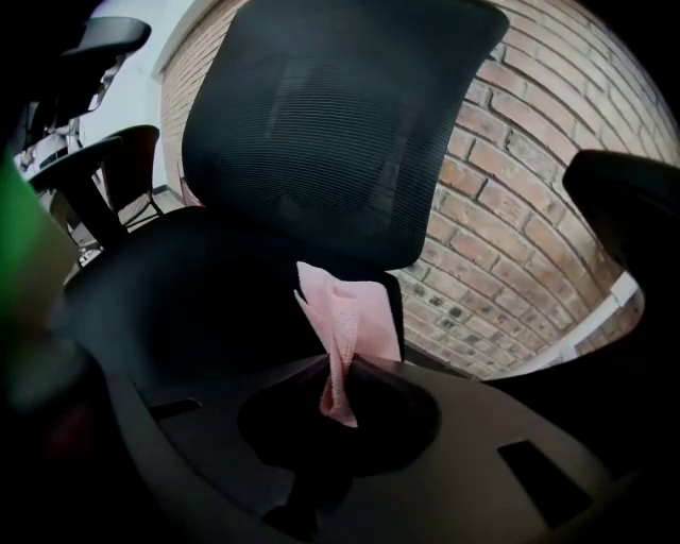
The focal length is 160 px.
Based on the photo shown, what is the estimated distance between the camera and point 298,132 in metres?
0.173

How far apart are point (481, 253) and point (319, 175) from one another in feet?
1.259

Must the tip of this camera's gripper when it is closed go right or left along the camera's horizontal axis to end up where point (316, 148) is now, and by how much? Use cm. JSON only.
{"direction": "left", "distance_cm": 2.6}

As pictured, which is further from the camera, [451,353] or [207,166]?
[451,353]

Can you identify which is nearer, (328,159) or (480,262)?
(328,159)

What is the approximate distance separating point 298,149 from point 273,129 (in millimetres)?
53

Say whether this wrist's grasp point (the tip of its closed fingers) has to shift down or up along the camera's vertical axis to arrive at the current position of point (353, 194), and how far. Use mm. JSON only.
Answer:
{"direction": "up", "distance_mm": 156}

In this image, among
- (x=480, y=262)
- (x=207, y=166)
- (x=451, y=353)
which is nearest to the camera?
(x=207, y=166)

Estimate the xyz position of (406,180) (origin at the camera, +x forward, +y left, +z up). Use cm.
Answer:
(16.6, -7.6, 10.9)

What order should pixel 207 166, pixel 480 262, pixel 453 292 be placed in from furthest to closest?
1. pixel 453 292
2. pixel 480 262
3. pixel 207 166

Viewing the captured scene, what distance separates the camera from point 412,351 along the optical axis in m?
0.589

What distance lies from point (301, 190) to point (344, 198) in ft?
0.226

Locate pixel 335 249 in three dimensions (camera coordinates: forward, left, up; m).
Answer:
(0.272, 0.011, 0.040)

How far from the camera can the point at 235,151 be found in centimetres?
20.1

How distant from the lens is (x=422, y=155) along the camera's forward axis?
5.65 inches

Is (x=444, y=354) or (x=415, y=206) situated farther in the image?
(x=444, y=354)

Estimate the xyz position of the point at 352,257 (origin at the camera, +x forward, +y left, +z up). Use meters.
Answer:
(0.274, -0.019, 0.026)

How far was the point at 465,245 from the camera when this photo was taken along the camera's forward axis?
31.8cm

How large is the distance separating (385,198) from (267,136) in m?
0.195

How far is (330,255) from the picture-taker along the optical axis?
275 mm

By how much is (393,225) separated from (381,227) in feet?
0.055

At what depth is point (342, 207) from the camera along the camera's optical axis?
0.718ft

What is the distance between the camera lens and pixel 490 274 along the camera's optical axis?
1.034 ft

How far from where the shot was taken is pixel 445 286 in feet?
1.288

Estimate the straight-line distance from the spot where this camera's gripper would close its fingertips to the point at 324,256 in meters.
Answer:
0.183

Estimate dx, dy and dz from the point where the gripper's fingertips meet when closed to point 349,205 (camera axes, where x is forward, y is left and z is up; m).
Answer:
(0.107, -0.018, 0.146)

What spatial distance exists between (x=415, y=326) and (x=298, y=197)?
0.531 m
